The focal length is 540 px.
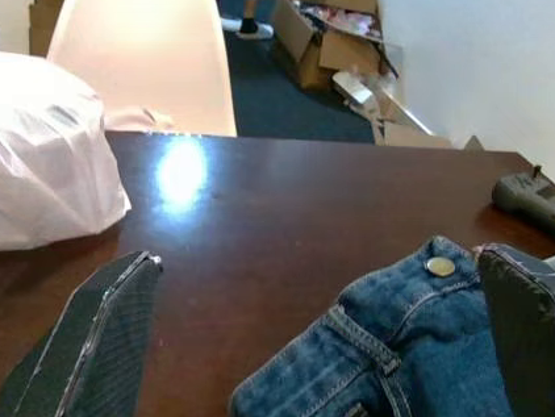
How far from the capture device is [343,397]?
31.4 cm

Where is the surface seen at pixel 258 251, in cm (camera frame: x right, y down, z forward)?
(-1.8, 3.9, 48.9)

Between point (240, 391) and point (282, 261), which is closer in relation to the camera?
point (240, 391)

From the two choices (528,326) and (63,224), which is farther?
(63,224)

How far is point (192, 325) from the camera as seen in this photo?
40.3 cm

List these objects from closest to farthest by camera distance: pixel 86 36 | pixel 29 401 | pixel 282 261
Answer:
pixel 29 401
pixel 282 261
pixel 86 36

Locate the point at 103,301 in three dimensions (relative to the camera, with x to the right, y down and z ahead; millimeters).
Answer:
(-28, 15, 87)

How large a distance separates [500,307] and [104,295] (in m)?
0.07

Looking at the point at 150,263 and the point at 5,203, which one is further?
the point at 5,203

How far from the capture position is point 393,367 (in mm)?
314

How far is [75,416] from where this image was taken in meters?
0.07

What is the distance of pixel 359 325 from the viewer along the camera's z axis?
13.33 inches

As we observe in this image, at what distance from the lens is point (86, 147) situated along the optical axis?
39.6 centimetres

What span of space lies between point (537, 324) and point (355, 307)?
0.862 feet

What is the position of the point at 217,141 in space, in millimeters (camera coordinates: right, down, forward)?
(-71, -80, 638)

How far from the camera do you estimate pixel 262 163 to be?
2.034 ft

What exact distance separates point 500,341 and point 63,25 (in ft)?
3.60

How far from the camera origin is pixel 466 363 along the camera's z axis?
29.5 cm

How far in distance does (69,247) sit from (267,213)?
19.2cm

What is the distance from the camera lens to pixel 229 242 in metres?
0.49

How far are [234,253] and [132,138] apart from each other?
0.20 meters

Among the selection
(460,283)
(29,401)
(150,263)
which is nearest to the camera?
(29,401)

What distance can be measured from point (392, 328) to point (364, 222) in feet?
0.82
